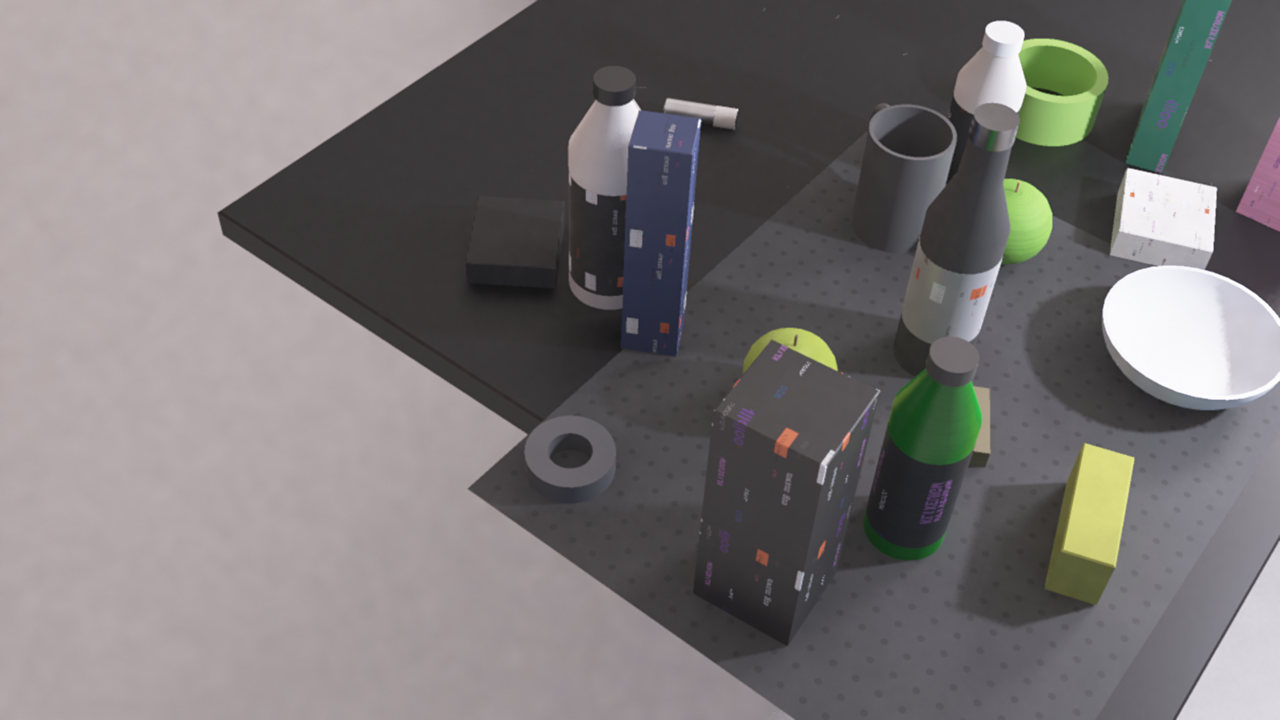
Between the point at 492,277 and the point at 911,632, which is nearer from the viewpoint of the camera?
the point at 911,632

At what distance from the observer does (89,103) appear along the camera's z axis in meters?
2.535

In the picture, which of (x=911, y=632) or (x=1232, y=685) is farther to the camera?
(x=1232, y=685)

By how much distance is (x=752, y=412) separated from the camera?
0.811 meters

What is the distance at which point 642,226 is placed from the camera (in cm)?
100.2

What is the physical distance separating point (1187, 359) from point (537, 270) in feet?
1.682

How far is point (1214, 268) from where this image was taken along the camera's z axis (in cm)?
118.4

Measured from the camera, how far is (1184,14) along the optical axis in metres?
1.154

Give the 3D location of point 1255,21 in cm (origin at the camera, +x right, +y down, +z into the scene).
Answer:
(61.8, -34.0, 142.8)

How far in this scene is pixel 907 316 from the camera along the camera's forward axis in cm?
106.5

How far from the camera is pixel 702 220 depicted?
1.202 meters

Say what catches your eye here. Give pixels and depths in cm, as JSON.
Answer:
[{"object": "bowl", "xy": [1192, 337], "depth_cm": 112.3}]

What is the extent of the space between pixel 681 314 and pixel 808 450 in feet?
0.996

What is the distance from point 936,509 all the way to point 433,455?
120.1cm

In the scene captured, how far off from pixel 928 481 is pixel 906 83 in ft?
1.806

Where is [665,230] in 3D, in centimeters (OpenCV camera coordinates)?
(1.8, -9.1, 100.1)

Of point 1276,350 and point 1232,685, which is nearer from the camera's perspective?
point 1276,350

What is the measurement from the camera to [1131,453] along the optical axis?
3.437ft
